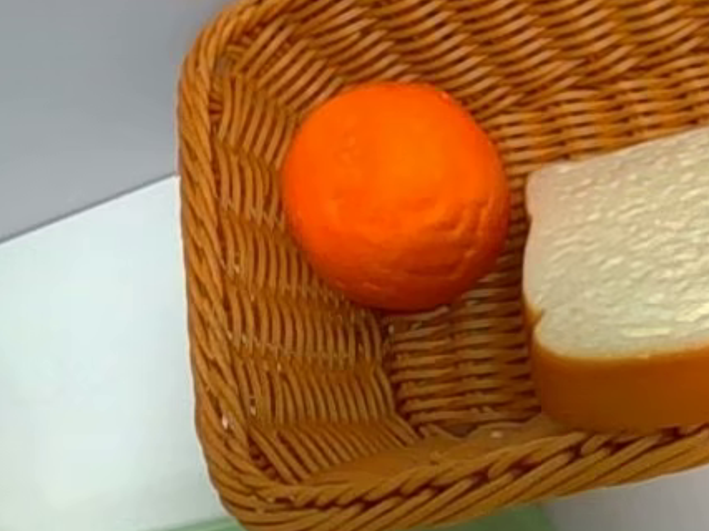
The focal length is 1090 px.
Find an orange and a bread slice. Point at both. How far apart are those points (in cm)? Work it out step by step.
Orange: pixel (396, 191), depth ≈ 33.4 cm
Bread slice: pixel (640, 311), depth ≈ 26.8 cm
Gap in the image plane ≈ 6.1 cm
Depth gap = 33.4 - 26.8 = 6.6 cm
Straight-line distance = √(gap in the image plane² + depth gap²) = √(6.1² + 6.6²) = 9.0 cm
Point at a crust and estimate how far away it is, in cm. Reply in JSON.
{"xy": [698, 385], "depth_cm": 24.9}
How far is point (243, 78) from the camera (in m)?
0.393
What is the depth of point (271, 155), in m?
0.393
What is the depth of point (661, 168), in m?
0.330
